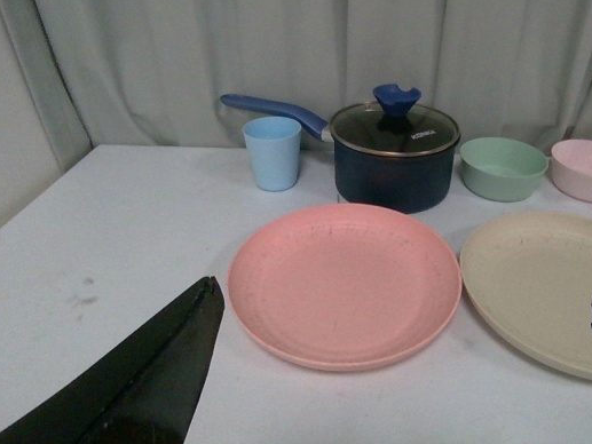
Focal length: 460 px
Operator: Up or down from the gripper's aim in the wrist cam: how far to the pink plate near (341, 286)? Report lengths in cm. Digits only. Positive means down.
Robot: 25
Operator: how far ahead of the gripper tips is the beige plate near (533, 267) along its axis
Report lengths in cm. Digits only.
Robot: 30
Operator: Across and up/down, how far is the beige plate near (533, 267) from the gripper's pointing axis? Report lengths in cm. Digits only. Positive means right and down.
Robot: [18, 25]
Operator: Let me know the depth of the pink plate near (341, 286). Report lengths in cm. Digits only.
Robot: 46
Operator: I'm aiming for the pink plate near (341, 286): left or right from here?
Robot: left
